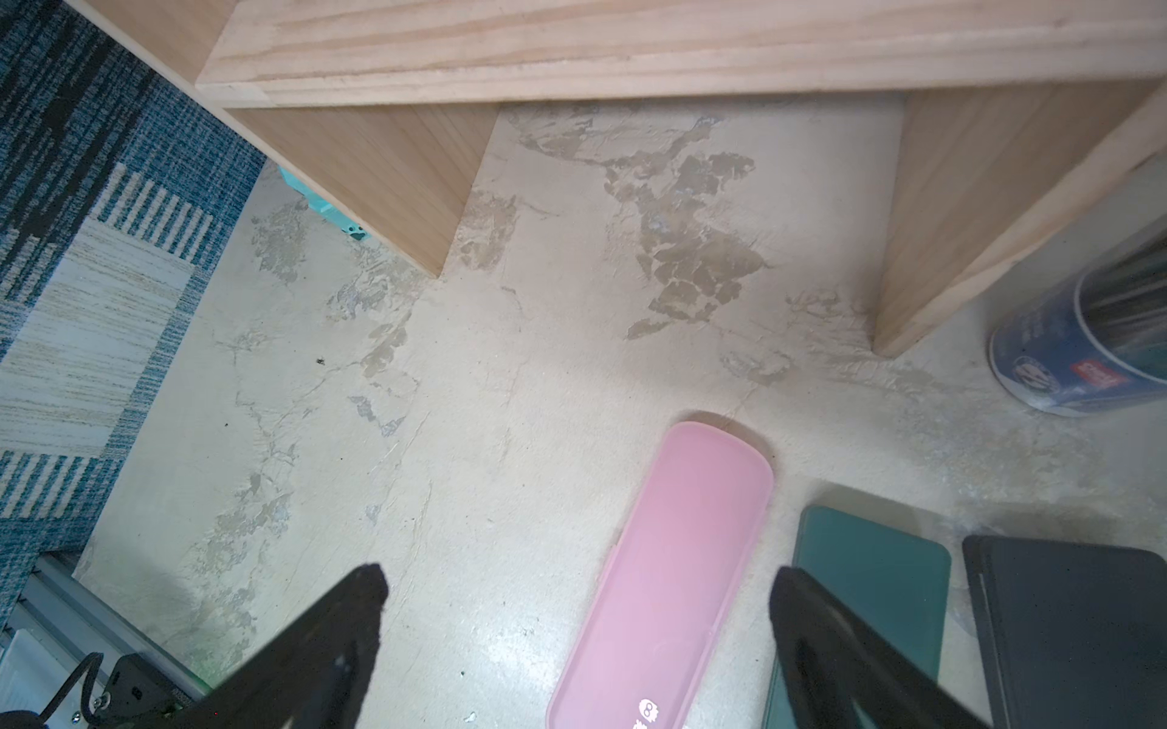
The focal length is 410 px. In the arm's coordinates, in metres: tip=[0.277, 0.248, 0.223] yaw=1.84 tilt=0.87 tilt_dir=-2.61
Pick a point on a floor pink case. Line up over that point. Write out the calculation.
Floor pink case: pixel (670, 578)
Where the gripper would land: (668, 554)
Error right in the image ≈ 0.000 m
Error up in the image ≈ -0.014 m
Image right, in the arm's axes = (cos(yaw), sin(yaw)) = (cos(1.84), sin(1.84)) = (-0.266, 0.964)
Image up, in the arm's axes = (-sin(yaw), cos(yaw)) = (-0.964, -0.266)
Move = error right · image right + error up · image up = 0.000 · (-0.266, 0.964) + (-0.014) · (-0.964, -0.266) = (0.013, 0.004) m
Goal = tip + move = (0.277, 0.248) + (0.013, 0.004) = (0.290, 0.252) m
Distance to move = √(0.013² + 0.004²) = 0.014 m
Lined up before moving (within 0.02 m)? 0.014 < 0.02, so yes
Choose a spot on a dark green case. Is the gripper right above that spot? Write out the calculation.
Dark green case: pixel (885, 570)
Where the gripper would land: (668, 554)
Error right in the image ≈ 0.121 m
Error up in the image ≈ -0.004 m
Image right, in the arm's axes = (cos(yaw), sin(yaw)) = (cos(1.84), sin(1.84)) = (-0.266, 0.964)
Image up, in the arm's axes = (-sin(yaw), cos(yaw)) = (-0.964, -0.266)
Move = error right · image right + error up · image up = 0.121 · (-0.266, 0.964) + (-0.004) · (-0.964, -0.266) = (-0.028, 0.118) m
Goal = tip + move = (0.277, 0.248) + (-0.028, 0.118) = (0.249, 0.366) m
Distance to move = √((-0.028)² + 0.118²) = 0.121 m
Lined up (within 0.02 m)? 0.121 ≥ 0.02, so no
